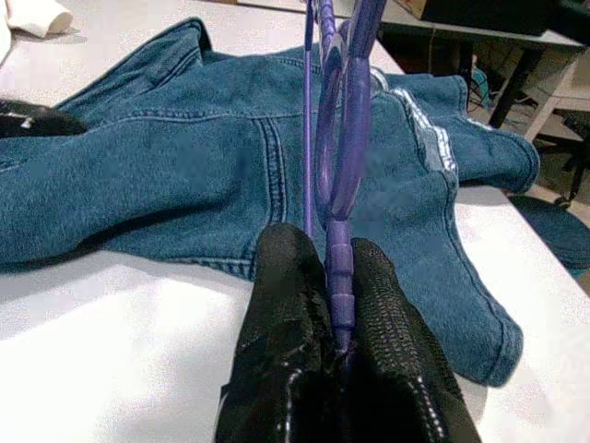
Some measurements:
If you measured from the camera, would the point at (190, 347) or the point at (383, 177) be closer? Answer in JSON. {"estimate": "point at (190, 347)"}
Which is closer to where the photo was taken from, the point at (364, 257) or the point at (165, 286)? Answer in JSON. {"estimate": "point at (364, 257)"}
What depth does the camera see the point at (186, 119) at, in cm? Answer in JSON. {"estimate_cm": 22.7}
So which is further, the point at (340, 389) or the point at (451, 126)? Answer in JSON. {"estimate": "point at (451, 126)"}
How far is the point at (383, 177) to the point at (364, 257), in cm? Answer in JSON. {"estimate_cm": 16.8}
